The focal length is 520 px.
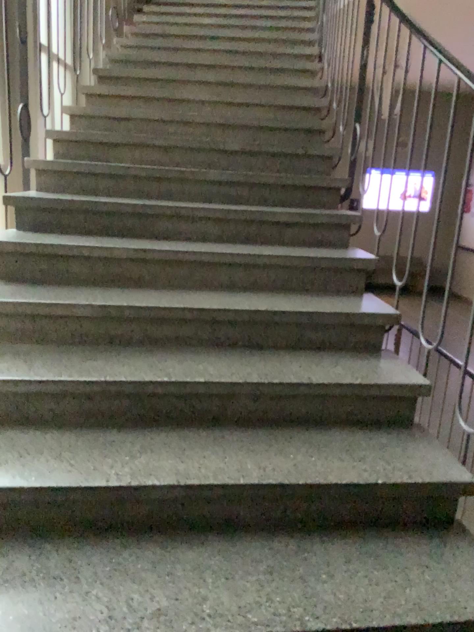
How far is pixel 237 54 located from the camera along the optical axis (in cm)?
401

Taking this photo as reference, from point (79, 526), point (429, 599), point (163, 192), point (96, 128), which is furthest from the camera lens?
point (96, 128)

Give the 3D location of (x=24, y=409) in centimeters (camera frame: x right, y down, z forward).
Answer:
(-64, 31, 157)

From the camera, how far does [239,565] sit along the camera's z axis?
1261 millimetres

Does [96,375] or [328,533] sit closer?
[328,533]

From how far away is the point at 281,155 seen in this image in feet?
9.42

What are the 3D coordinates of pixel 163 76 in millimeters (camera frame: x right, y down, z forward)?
(-516, -1640, 3654)

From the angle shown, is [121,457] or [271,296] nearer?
[121,457]

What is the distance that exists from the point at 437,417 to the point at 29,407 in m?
2.28

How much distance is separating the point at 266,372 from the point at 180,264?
70 centimetres

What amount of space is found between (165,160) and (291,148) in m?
0.72

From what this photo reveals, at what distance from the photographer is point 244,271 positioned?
2166 mm

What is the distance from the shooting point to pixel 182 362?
1.71 meters

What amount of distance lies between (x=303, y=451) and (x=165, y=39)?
381 cm

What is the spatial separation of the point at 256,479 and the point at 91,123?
97.9 inches

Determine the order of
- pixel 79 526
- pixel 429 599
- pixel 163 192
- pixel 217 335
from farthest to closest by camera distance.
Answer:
pixel 163 192, pixel 217 335, pixel 79 526, pixel 429 599

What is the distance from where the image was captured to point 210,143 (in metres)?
2.94

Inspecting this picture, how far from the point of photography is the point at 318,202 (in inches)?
105

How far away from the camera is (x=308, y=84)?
3.67 meters

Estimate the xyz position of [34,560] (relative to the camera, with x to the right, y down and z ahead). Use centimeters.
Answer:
(-48, 60, 124)

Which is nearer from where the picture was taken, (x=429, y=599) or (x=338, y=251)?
(x=429, y=599)

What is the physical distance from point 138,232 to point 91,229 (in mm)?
204

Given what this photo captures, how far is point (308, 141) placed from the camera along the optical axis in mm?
3014
